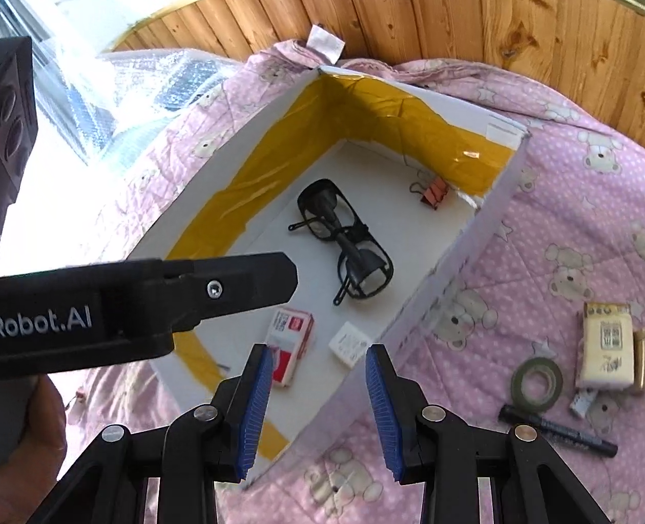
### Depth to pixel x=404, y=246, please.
30.4 centimetres.

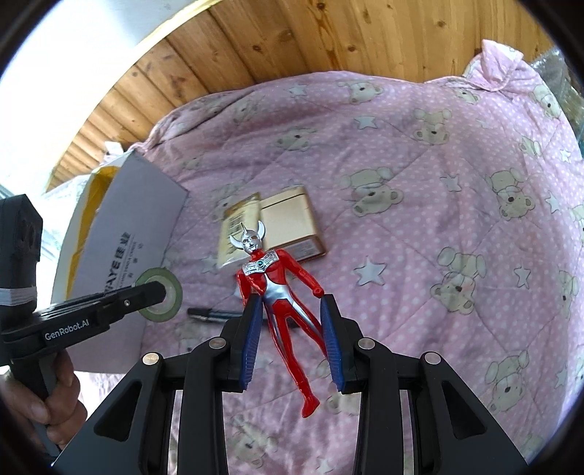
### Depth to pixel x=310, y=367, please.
17.5 centimetres.

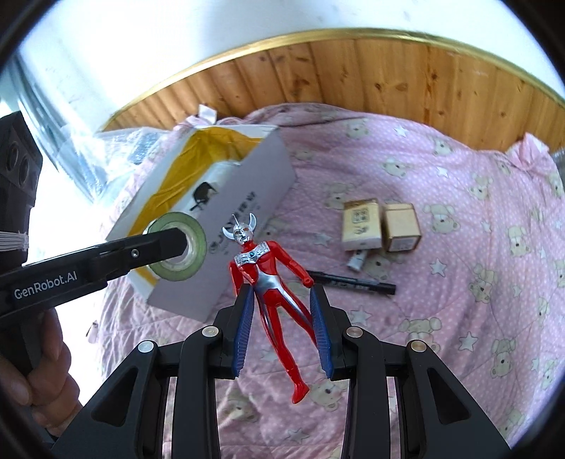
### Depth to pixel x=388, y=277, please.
26.2 centimetres.

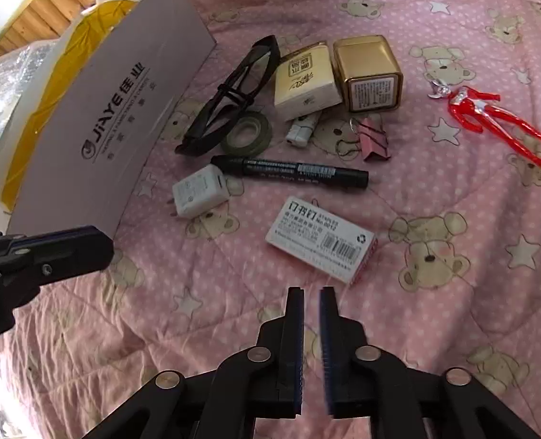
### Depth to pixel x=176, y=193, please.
24.4 centimetres.

